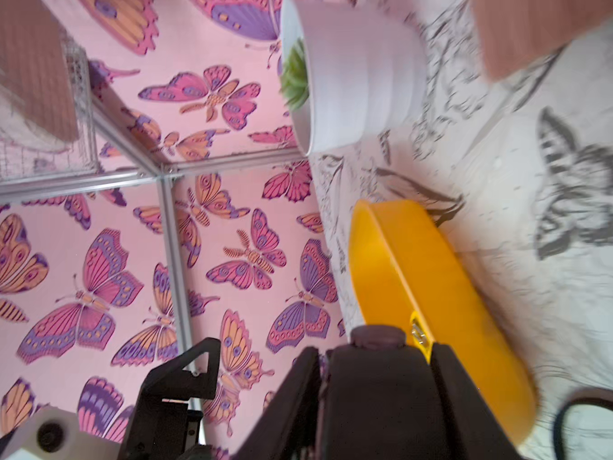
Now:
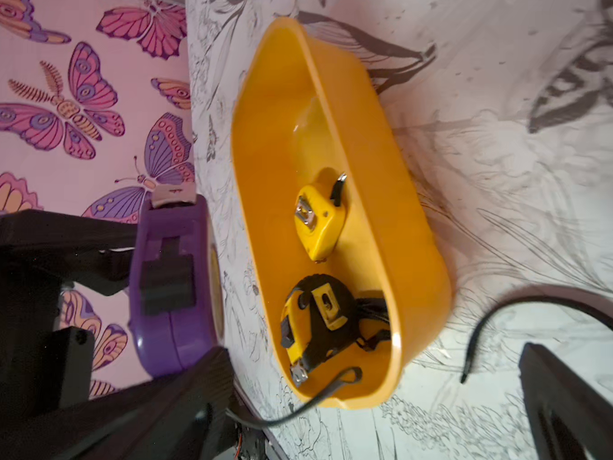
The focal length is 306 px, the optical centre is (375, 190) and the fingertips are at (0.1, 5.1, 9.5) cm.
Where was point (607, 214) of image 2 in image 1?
[612, 327]
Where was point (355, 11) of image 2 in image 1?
[409, 169]
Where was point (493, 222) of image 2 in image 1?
[539, 330]
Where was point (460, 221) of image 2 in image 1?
[517, 329]
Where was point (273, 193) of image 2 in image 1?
[386, 310]
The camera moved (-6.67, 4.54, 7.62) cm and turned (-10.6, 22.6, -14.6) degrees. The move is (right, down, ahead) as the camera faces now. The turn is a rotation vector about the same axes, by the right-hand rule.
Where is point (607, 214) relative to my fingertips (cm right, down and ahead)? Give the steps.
In image 1: (612, 327)
Lens distortion: small
Corrected for the turn = (612, 327) rotated by (10.6, -22.6, 14.6) degrees = (426, 277)
Parallax in x = 426 - 607 = -181 px
Pixels from centre = 426 - 375 = 51 px
Depth = (focal length * move right - pixels from centre * move ahead) / parallax = (306 * (-6.67) - 51 * 7.62) / (-181) = (-2041.02 - 388.62) / (-181) = -2429.64 / (-181) = 13.4 cm
Right of the camera = (x - centre x) * depth / focal length = (607 - 375) * 13.4 / 306 = 10.2 cm
Down from the camera = (y - centre y) * depth / focal length = (214 - 190) * 13.4 / 306 = 1.1 cm
From the fingertips = (right, down, depth) - fingertips = (10.2, 1.1, 13.4) - (0.1, 5.1, 9.5) = (10.1, -4.0, 3.9) cm
If I closed now, would that point be between the fingertips? no
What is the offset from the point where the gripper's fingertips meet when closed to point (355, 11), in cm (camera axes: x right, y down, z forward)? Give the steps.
In image 1: (409, 169)
Lens distortion: small, but non-square pixels can throw off triangulation
Estimated depth ~ 25.2 cm
Right of the camera ~ -1.7 cm
Down from the camera ~ -13.7 cm
From the fingertips = (right, down, depth) - fingertips = (-1.7, -13.7, 25.2) - (0.1, 5.1, 9.5) = (-1.8, -18.8, 15.7) cm
If I closed now, would that point be between the fingertips? no
